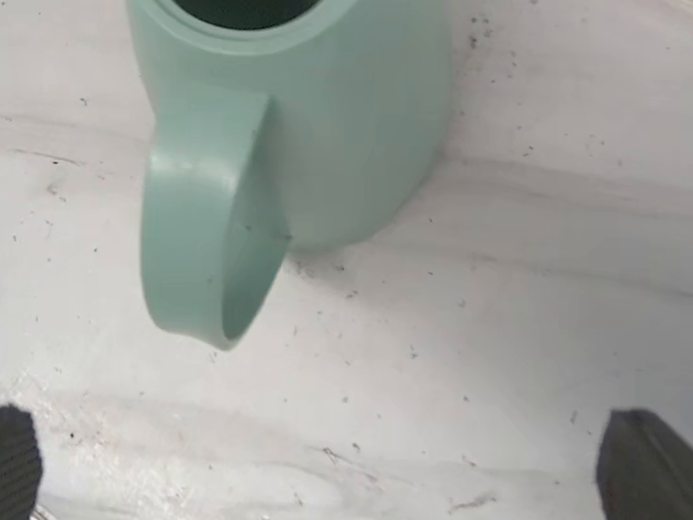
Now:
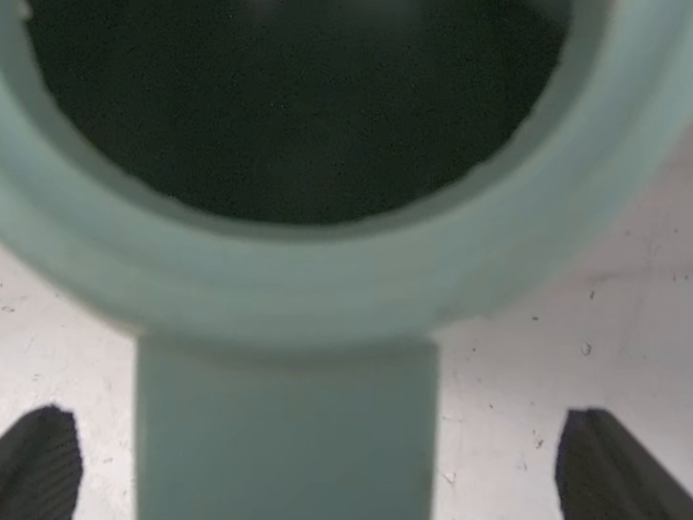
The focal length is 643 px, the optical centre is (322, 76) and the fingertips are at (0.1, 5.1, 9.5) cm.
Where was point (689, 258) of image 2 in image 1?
[550, 262]
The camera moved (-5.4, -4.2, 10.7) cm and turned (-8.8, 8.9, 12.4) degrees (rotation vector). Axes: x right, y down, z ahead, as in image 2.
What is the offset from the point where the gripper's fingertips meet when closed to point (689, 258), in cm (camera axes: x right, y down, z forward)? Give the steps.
Match in image 1: (550, 262)
Lens distortion: small
With the camera's turn undone = (550, 262) rotated by (8.8, -8.9, -12.4) degrees = (460, 115)
Disparity in x = 460 - 689 = -229 px
Pixels from centre = 460 - 322 = 138 px
Depth = (focal length * move right - pixels from centre * move ahead) / disparity = (643 * (-5.4) - 138 * 10.7) / (-229) = (-3472.2 - 1476.6) / (-229) = -4948.8 / (-229) = 21.6 cm
Right of the camera: about 12.4 cm
Down from the camera: about 5.7 cm
Offset = (right, down, depth) - fingertips = (12.4, 5.7, 21.6) - (0.1, 5.1, 9.5) = (12.3, 0.6, 12.1) cm
Between the fingers? no
